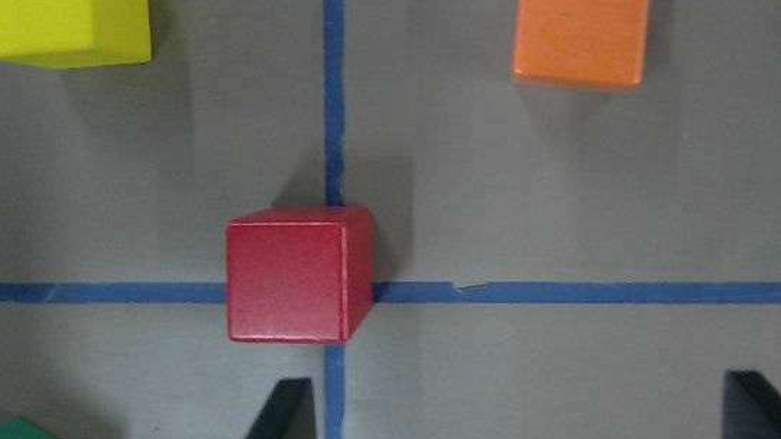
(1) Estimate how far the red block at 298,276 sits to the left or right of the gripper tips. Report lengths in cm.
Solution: 7.3 cm to the left, more or less.
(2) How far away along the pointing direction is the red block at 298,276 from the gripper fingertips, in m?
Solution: Estimated 0.085 m.
